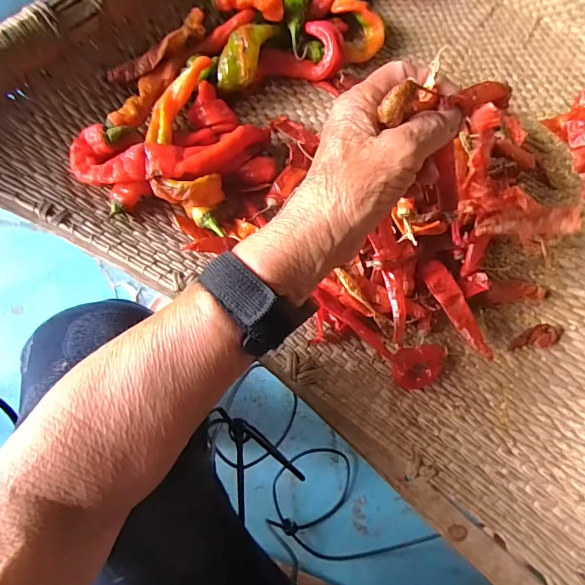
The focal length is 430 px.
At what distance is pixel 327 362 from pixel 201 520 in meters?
0.145

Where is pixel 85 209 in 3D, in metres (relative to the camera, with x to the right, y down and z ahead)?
(-0.176, -0.071, 0.355)

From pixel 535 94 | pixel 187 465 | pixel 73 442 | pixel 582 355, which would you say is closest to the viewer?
pixel 73 442

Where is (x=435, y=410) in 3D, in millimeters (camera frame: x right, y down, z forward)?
(116, 95, 357)

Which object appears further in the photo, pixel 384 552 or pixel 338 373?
pixel 384 552

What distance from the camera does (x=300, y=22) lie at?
44.2 centimetres

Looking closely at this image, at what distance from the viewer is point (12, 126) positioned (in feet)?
1.132

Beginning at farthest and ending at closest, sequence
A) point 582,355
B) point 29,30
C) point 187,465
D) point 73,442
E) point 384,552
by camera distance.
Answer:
1. point 384,552
2. point 582,355
3. point 29,30
4. point 187,465
5. point 73,442

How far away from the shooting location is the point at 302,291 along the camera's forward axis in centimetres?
23.3

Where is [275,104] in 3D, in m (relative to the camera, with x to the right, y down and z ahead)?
(-0.019, -0.201, 0.452)

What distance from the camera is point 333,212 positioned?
0.706 ft

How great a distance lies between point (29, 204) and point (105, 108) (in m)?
0.121

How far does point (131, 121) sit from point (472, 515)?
41.9cm

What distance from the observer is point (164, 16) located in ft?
1.363

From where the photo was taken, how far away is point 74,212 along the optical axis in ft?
1.146

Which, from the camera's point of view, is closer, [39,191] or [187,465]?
[187,465]

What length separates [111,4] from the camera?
1.225ft

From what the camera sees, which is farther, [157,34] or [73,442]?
[157,34]

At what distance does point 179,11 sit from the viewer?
1.399 feet

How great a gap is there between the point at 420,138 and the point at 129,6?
333 mm

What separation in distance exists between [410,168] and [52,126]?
0.318 meters

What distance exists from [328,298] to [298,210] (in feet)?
0.493

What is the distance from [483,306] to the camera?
1.296 ft
